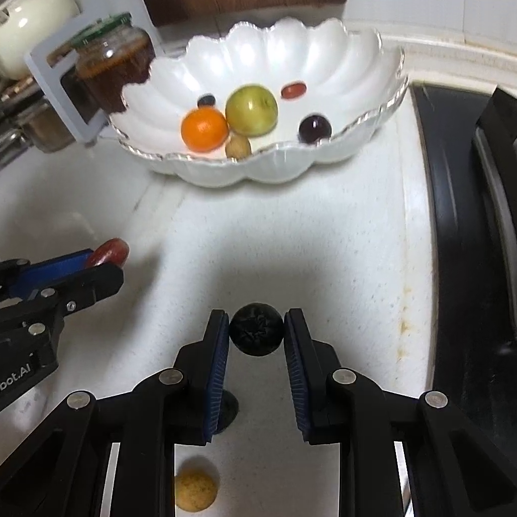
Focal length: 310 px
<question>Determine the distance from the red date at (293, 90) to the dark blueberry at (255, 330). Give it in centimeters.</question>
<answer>The segment joining the red date and the dark blueberry has a length of 27.1 centimetres.</answer>
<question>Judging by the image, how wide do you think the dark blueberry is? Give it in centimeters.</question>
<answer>The width across the dark blueberry works out to 2.2 centimetres.</answer>
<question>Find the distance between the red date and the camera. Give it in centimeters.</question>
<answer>Relative to the camera, the red date sits at a depth of 30.5 centimetres.</answer>
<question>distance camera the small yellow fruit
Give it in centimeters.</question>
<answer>The distance from the camera to the small yellow fruit is 11.6 centimetres.</answer>
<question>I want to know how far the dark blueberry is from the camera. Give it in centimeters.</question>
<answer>The dark blueberry sits 11.6 centimetres from the camera.</answer>
